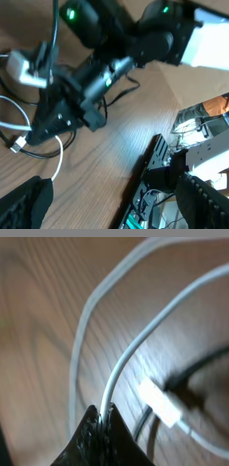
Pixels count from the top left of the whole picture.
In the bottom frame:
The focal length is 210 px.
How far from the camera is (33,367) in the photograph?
0.736 feet

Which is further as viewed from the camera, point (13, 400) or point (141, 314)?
point (13, 400)

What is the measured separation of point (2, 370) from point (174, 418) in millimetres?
243

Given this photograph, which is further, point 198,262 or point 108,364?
point 108,364

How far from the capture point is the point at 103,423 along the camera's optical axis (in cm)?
7.6

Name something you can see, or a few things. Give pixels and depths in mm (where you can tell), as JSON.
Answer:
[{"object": "small white plug", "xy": [162, 405], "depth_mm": 119}, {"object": "black cord", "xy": [223, 351]}, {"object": "white cord", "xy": [111, 386]}]

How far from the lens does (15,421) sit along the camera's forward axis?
257mm

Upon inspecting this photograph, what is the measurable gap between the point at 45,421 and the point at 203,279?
195mm

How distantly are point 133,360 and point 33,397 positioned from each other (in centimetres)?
14.1

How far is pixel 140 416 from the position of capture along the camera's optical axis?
146mm

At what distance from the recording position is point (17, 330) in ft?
0.79

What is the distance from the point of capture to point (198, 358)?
12.2 centimetres

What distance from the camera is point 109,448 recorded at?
0.06 m

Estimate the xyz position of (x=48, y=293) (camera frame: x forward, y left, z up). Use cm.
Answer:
(20.1, 6.6, 5.8)

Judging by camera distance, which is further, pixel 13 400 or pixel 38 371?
pixel 13 400

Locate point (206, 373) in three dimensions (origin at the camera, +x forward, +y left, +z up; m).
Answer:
(0.120, -0.051, -0.012)

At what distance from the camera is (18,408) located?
0.25 metres

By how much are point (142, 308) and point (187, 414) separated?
7.2 cm
